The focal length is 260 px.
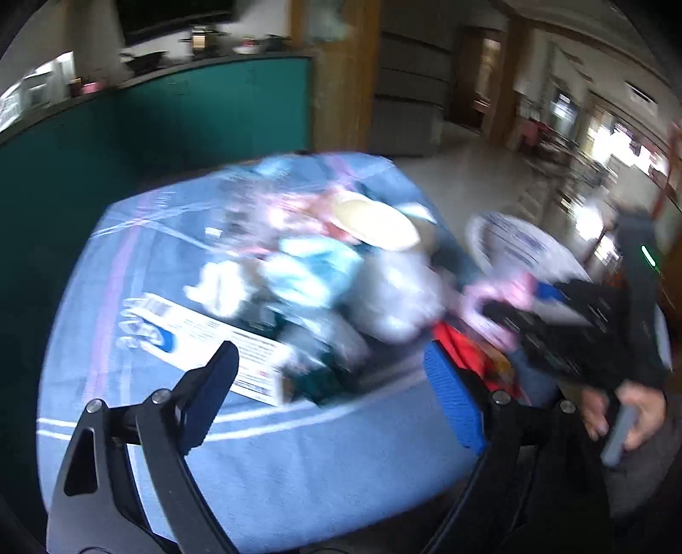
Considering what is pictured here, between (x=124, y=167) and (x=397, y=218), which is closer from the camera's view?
(x=397, y=218)

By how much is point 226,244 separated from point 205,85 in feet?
5.267

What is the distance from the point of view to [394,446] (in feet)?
0.482

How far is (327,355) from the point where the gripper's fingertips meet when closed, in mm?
22

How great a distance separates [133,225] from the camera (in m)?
0.309

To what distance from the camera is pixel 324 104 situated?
134.2cm

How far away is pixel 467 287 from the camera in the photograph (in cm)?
25.4

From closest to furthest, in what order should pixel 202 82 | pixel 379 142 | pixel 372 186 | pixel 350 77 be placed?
pixel 372 186 → pixel 350 77 → pixel 202 82 → pixel 379 142

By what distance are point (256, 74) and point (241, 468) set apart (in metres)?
1.782

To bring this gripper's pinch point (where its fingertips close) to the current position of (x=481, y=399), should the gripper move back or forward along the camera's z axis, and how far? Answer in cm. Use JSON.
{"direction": "back", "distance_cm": 6.1}

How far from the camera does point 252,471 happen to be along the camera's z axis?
5.07 inches

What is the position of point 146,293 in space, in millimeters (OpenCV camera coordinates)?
(-192, 20, 224)

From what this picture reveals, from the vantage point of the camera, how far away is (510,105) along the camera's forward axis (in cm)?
262.9

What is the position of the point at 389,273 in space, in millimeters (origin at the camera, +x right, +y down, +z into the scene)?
(39, 0, 173)

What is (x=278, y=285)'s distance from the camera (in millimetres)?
174

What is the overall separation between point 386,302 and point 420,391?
76 millimetres

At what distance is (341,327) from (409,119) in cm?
199.6

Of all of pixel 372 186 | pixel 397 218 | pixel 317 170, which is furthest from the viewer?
pixel 317 170

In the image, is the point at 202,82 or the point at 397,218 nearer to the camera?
the point at 397,218

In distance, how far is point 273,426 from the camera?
0.153 m

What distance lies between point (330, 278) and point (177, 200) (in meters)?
0.343

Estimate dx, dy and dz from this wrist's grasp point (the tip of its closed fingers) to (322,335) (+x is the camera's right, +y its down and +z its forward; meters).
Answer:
(-0.005, 0.001, 0.022)

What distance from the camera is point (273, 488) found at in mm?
122

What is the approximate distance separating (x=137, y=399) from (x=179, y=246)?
0.619ft

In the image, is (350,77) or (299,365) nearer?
(299,365)

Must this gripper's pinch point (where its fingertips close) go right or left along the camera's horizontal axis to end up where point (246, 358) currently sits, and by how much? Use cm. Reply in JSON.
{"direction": "left", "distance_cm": 5.2}

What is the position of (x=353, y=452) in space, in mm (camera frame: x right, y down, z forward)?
(15, 118, 144)
